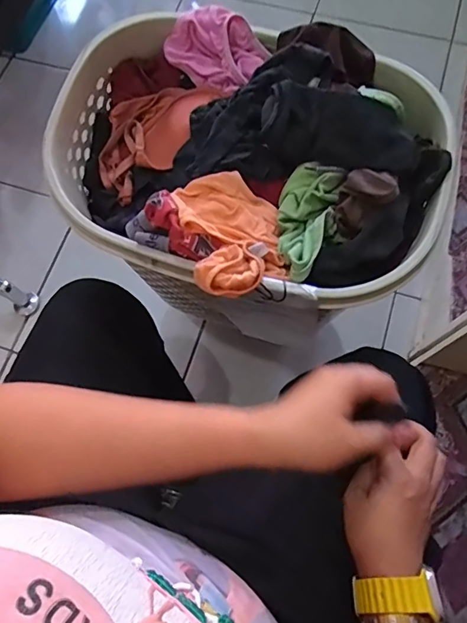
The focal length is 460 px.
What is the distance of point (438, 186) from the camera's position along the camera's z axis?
1.606ft

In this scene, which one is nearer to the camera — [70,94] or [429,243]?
[429,243]

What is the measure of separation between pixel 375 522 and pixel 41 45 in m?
1.59

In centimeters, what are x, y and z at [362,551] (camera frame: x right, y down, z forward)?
(10.7, 19.8, 37.8)

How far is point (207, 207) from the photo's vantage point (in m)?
0.51

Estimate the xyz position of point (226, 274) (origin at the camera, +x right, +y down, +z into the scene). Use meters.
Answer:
(-0.007, -0.036, 0.450)

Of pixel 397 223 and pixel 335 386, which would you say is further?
pixel 397 223

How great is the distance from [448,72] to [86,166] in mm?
1142

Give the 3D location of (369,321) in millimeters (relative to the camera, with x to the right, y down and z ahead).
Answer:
(317, 24, 1068)

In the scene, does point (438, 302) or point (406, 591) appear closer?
point (406, 591)

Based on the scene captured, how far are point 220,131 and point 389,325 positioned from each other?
2.298 feet

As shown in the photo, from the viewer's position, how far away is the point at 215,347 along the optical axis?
106.1cm

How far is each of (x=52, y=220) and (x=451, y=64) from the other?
1157mm

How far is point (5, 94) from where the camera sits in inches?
54.33

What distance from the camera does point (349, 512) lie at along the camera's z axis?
0.39 meters

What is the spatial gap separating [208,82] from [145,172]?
14.0 centimetres

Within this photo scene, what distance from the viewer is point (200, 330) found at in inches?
41.36

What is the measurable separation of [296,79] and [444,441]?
28.63 inches

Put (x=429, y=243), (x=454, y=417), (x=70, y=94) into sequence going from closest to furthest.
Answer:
(x=429, y=243) → (x=70, y=94) → (x=454, y=417)

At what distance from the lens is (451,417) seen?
911 mm

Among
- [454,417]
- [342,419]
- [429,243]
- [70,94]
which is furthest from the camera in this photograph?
[454,417]

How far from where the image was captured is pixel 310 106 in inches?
19.65

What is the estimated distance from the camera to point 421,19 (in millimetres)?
1474
